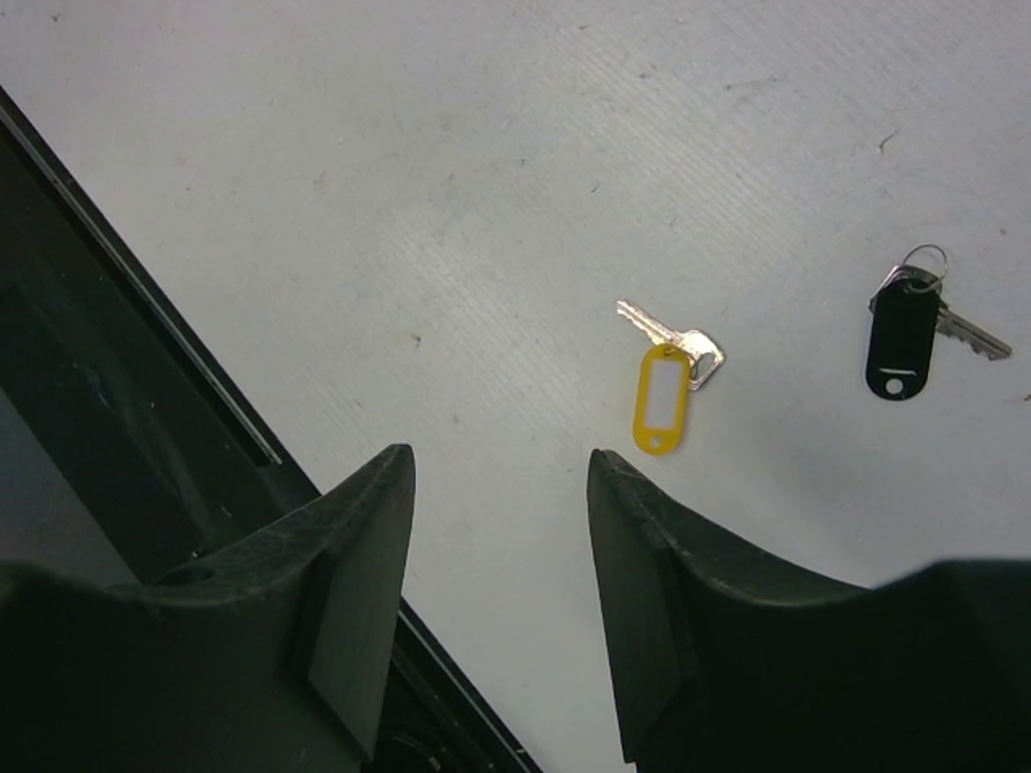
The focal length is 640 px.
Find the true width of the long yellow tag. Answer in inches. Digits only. 0.9
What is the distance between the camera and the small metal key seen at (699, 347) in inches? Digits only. 10.9
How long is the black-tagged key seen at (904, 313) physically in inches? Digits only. 2.0
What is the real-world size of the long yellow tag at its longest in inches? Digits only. 1.9
